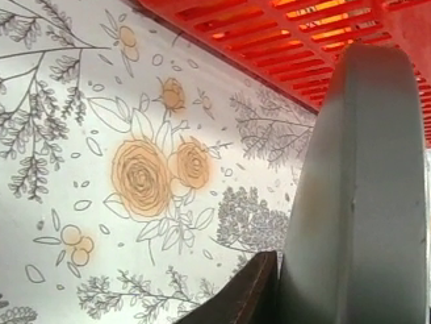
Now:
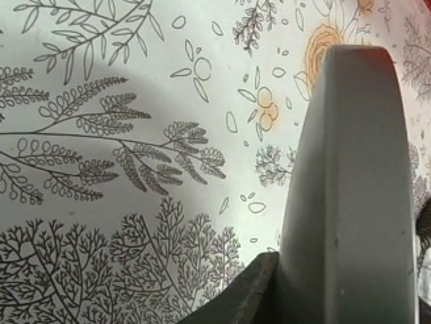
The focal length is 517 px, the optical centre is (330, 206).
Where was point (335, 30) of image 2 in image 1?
[144, 141]
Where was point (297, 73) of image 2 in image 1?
[107, 197]
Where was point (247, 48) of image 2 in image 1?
[34, 196]
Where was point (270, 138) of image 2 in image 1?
[90, 271]
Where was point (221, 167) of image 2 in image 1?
[34, 321]
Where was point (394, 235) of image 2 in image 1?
moved
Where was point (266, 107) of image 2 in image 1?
[75, 243]
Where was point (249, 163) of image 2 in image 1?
[70, 304]
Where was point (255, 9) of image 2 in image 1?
[33, 157]
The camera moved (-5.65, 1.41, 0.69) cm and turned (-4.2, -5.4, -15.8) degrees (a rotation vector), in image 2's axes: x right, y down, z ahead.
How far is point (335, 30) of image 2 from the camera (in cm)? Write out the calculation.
In image 1: (144, 141)
Lens distortion: small
With the camera's turn undone = (144, 141) rotated by (4.2, 5.4, 15.8) degrees = (224, 64)
Parallax in x = 224 - 335 = -111 px
Pixels from centre = 224 - 330 = -106 px
Depth = (focal length * move right - pixels from centre * move ahead) / parallax = (517 * (-5.65) - (-106) * 0.69) / (-111) = (-2921.05 - (-73.14)) / (-111) = -2847.91 / (-111) = 25.7 cm
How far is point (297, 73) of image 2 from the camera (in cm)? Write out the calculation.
In image 1: (107, 197)
Lens distortion: small
With the camera's turn undone = (107, 197) rotated by (4.2, 5.4, 15.8) degrees = (176, 108)
Parallax in x = 176 - 297 = -121 px
Pixels from centre = 176 - 330 = -154 px
Depth = (focal length * move right - pixels from centre * move ahead) / parallax = (517 * (-5.65) - (-154) * 0.69) / (-121) = (-2921.05 - (-106.26)) / (-121) = -2814.79 / (-121) = 23.3 cm
